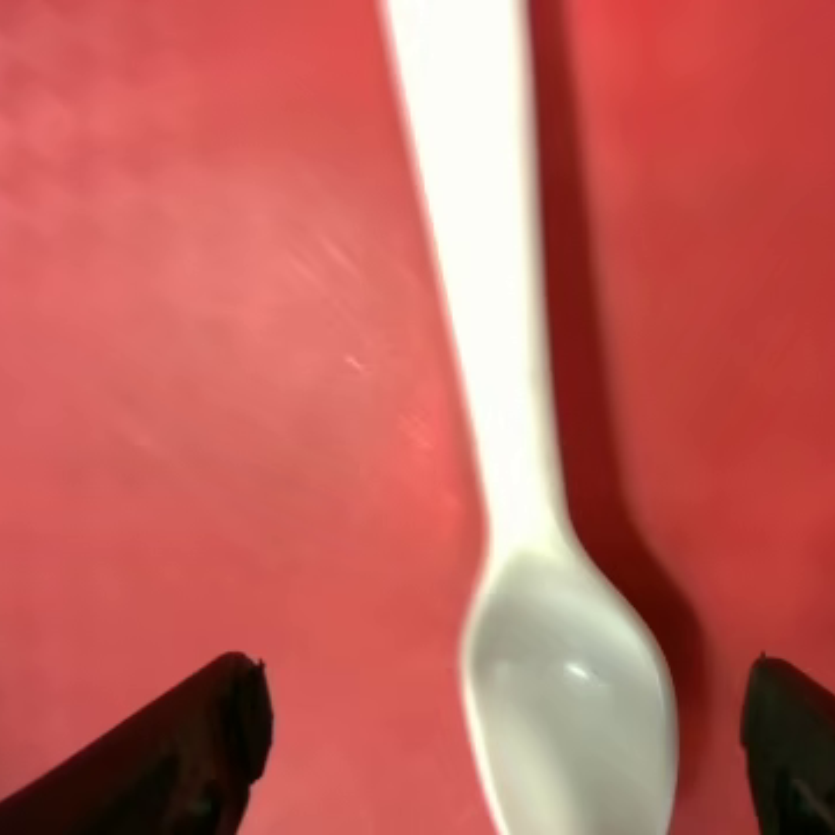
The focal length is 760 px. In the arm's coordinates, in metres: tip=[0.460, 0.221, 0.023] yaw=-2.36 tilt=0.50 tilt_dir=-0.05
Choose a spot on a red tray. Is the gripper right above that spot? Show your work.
Red tray: pixel (42, 349)
Spot straight below the gripper: (546, 638)
Error right in the picture: about -0.115 m
Error up in the picture: about 0.044 m
Picture right, in the arm's axes = (cos(yaw), sin(yaw)) = (cos(-2.36), sin(-2.36)) = (-0.710, -0.704)
Picture up, in the arm's axes = (-sin(yaw), cos(yaw)) = (0.704, -0.710)
Move = error right * picture right + error up * picture up = -0.115 * (-0.710, -0.704) + 0.044 * (0.704, -0.710) = (0.113, 0.050) m
Target = tip + move = (0.460, 0.221) + (0.113, 0.050) = (0.573, 0.271) m
Length of the move = sqrt(0.113^2 + 0.050^2) = 0.124 m
Lined up (within 0.02 m)? 0.124 >= 0.02, so no
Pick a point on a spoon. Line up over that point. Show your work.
Spoon: pixel (509, 441)
Spot straight below the gripper: (546, 638)
Error right in the picture: about -0.006 m
Error up in the picture: about 0.030 m
Picture right, in the arm's axes = (cos(yaw), sin(yaw)) = (cos(-2.36), sin(-2.36)) = (-0.710, -0.704)
Picture up, in the arm's axes = (-sin(yaw), cos(yaw)) = (0.704, -0.710)
Move = error right * picture right + error up * picture up = -0.006 * (-0.710, -0.704) + 0.030 * (0.704, -0.710) = (0.025, -0.017) m
Target = tip + move = (0.460, 0.221) + (0.025, -0.017) = (0.485, 0.204) m
Length of the move = sqrt(0.025^2 + (-0.017)^2) = 0.030 m
Lined up to begin with (within 0.02 m)? 0.030 >= 0.02, so no
